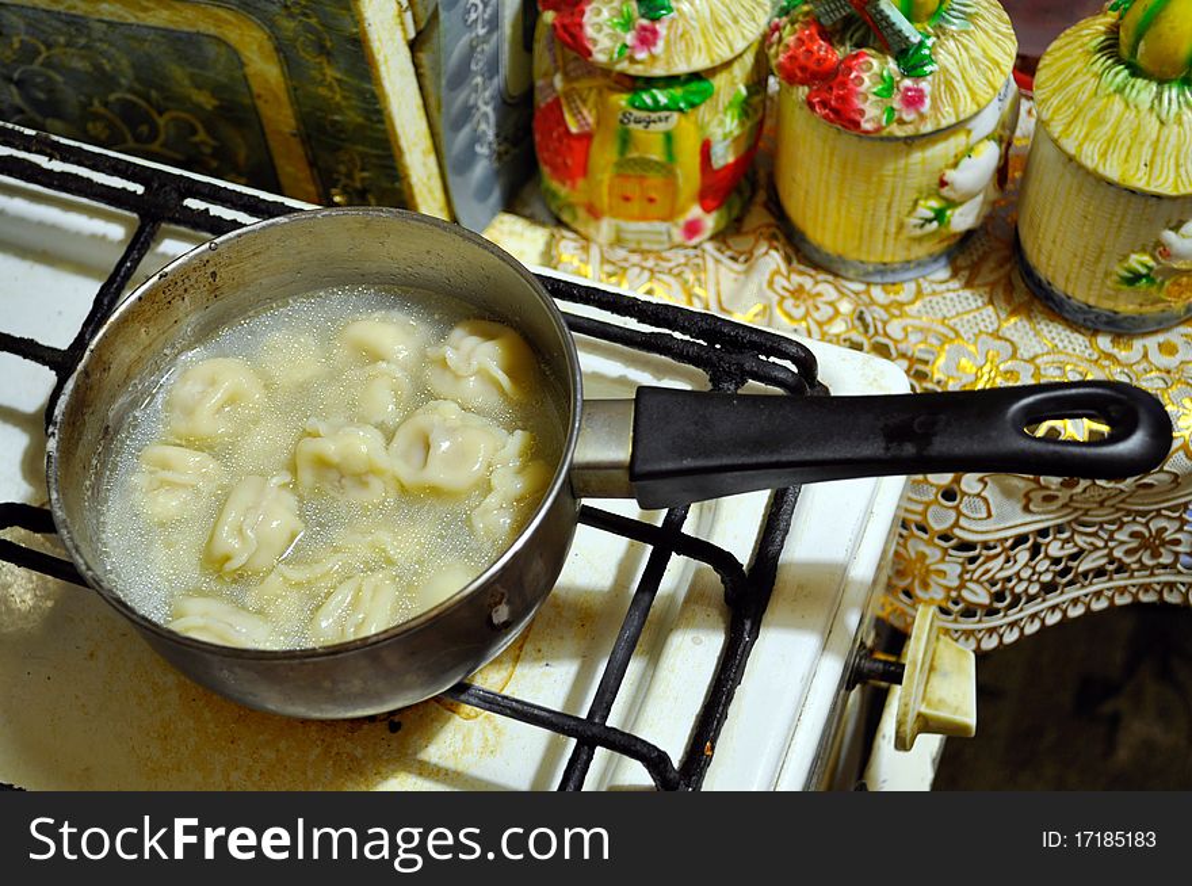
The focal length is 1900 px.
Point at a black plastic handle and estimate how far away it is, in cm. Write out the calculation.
Location: (882, 435)
Edges: (634, 447), (1171, 427)
Apparent size = √((1171 - 634)² + (447 - 427)²) = 537 px
Actual size ≈ 15.3 cm
Depth = focal length × actual size / apparent size = 1900 × 15.3 / 537 = 54.1 cm
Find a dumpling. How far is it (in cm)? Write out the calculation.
Location: (444, 449)
Edges: (390, 457), (504, 438)
Apparent size = √((504 - 390)² + (457 - 438)²) = 116 px
Actual size ≈ 3.6 cm
Depth = focal length × actual size / apparent size = 1900 × 3.6 / 116 = 59.0 cm
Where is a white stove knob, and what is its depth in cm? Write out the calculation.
Location: (935, 684)
Edges: (935, 607), (935, 733)
Apparent size = 733 - 607 = 126 px
Actual size ≈ 4.0 cm
Depth = focal length × actual size / apparent size = 1900 × 4.0 / 126 = 60.3 cm
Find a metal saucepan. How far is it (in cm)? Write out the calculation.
Location: (592, 445)
Edges: (48, 445), (1169, 445)
Apparent size = 1169 - 48 = 1121 px
Actual size ≈ 32.5 cm
Depth = focal length × actual size / apparent size = 1900 × 32.5 / 1121 = 55.1 cm
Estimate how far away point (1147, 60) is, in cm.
71.1
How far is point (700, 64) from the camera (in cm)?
76.7
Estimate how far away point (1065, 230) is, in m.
0.775
